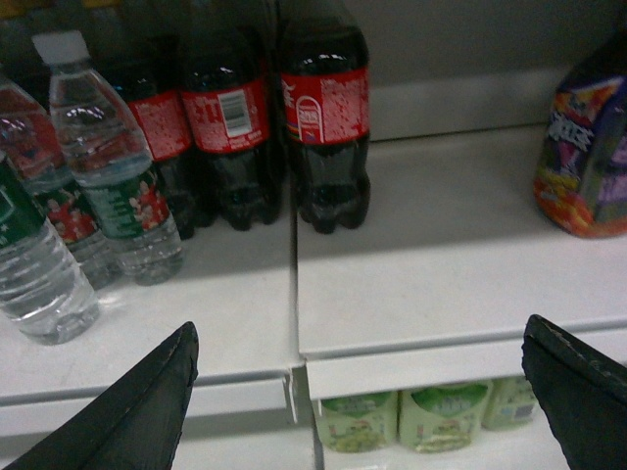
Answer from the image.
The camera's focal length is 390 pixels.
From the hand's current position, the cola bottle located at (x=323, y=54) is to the left.
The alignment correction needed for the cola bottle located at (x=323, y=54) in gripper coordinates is 1.1 cm left and 4.5 cm up.
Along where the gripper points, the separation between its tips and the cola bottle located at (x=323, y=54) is 27.6 cm.
